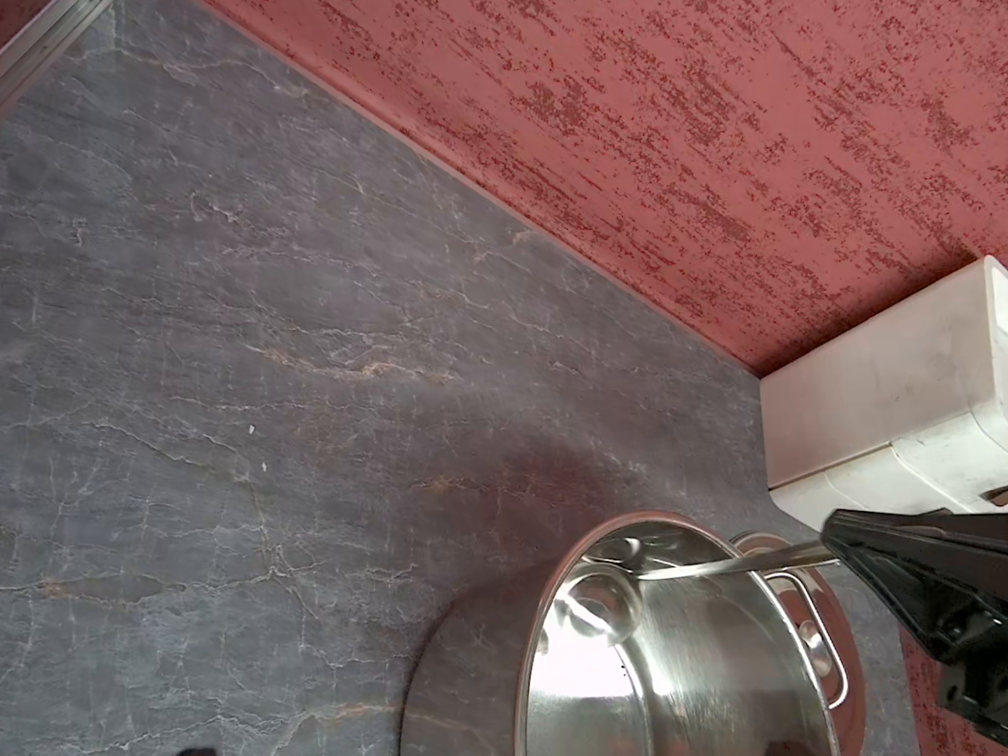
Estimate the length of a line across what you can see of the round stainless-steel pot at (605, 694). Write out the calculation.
Physical size ≈ 29.5 cm
Opposite edges: (402, 731), (835, 736)
Apparent size = √((835 - 402)² + (736 - 731)²) = 433 px
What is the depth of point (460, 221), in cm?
61.5
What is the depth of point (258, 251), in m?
0.48
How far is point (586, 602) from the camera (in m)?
0.51
